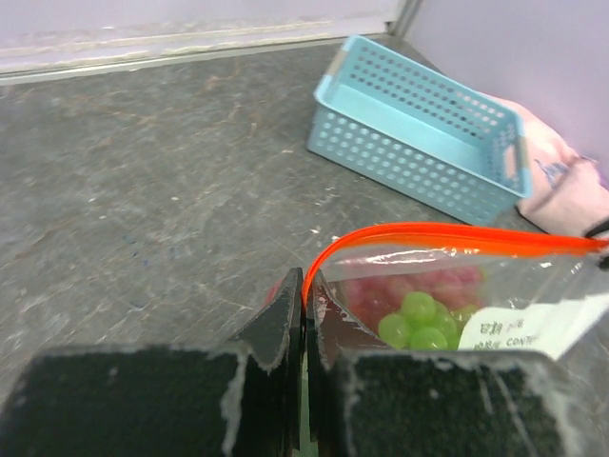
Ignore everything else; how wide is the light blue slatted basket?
I'd put it at 29.5 cm.
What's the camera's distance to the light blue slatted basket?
The camera is 60.7 cm from the light blue slatted basket.
